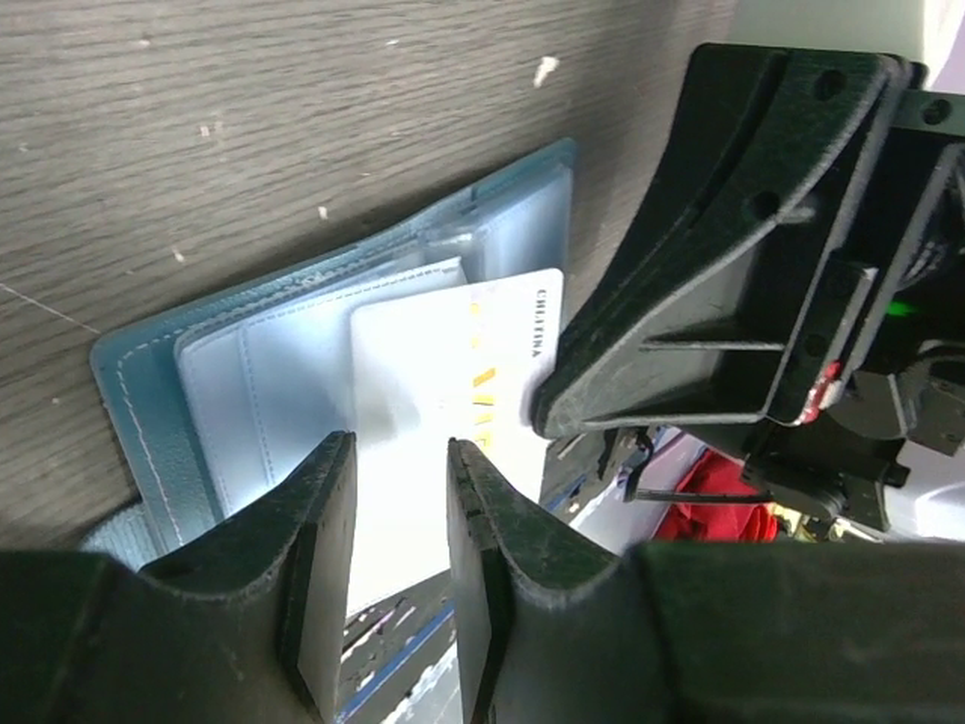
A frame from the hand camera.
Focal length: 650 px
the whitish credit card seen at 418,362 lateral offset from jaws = right: 0.5 cm
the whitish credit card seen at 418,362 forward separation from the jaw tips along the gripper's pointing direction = 2.1 cm
